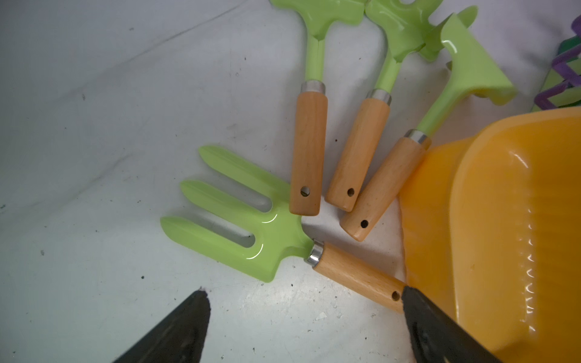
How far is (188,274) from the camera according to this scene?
15.2 centimetres

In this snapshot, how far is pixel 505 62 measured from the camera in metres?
0.186

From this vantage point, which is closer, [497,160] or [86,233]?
[86,233]

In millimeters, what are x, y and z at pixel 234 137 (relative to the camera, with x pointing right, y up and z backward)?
(-47, 31, -151)

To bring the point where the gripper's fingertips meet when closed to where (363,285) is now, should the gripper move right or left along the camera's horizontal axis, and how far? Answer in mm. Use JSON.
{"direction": "right", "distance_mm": 48}

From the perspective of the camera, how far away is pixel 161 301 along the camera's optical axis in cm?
14.9

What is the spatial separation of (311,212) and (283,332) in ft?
0.335

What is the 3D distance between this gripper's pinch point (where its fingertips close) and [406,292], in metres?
0.049

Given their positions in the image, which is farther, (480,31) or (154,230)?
(480,31)

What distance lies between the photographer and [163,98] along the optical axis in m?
0.141

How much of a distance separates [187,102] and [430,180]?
17.4 centimetres

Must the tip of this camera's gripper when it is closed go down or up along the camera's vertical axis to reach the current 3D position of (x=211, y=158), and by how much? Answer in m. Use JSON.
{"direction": "up", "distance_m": 0.066}

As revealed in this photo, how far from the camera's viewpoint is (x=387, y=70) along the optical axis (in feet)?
0.512

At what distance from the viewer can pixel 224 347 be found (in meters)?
0.160

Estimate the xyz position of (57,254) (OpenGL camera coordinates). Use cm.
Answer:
(-16.1, -4.6, -13.6)

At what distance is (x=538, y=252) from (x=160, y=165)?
0.349 meters

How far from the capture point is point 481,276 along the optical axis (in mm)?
196

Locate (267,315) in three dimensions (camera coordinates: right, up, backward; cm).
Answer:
(-2.5, -10.2, -16.4)

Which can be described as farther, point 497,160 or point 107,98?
point 497,160

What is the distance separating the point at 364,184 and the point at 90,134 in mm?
198

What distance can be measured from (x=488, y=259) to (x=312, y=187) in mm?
195

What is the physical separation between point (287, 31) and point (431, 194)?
0.149 meters

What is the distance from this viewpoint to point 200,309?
89 mm

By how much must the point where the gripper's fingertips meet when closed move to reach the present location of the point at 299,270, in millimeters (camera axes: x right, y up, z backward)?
(1, -18, -72)

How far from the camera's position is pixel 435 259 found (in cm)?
13.2
